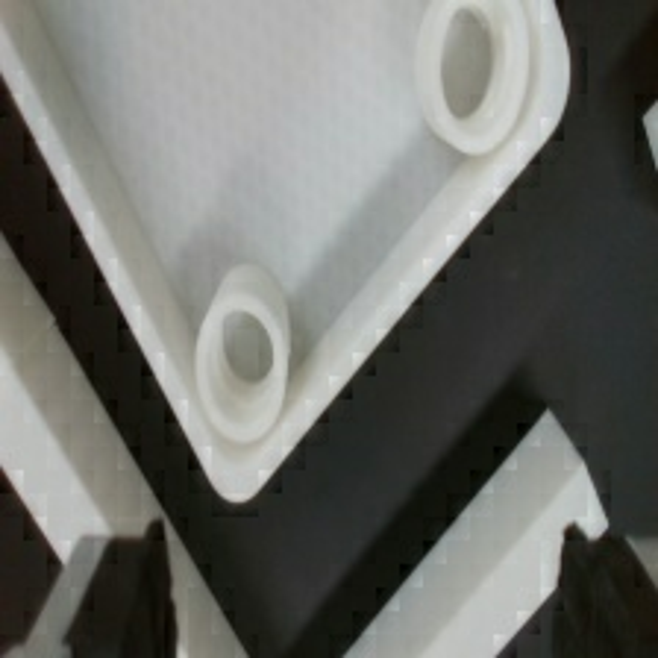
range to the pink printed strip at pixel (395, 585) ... Not visible.
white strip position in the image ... (442, 559)
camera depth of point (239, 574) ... 216 mm.
